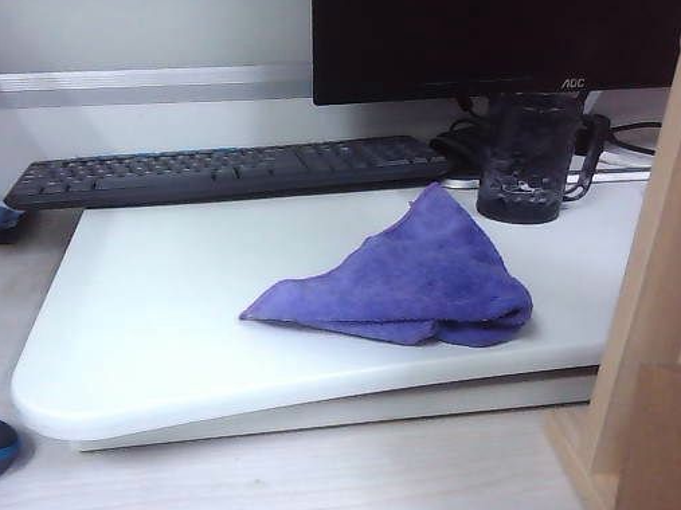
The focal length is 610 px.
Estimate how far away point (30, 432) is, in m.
0.392
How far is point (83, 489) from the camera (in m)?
0.349
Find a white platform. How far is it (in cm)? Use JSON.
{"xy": [139, 352], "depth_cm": 37.2}
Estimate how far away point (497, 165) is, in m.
0.543
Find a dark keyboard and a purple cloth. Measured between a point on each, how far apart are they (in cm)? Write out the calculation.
Dark keyboard: at (223, 173), depth ≈ 62.6 cm
Purple cloth: at (426, 278), depth ≈ 37.7 cm
Offset in the image plane ≈ 19.6 cm
Depth offset = 62.6 - 37.7 = 24.9 cm
Distance = √(offset in the image plane² + depth offset²) = √(19.6² + 24.9²) = 31.7 cm
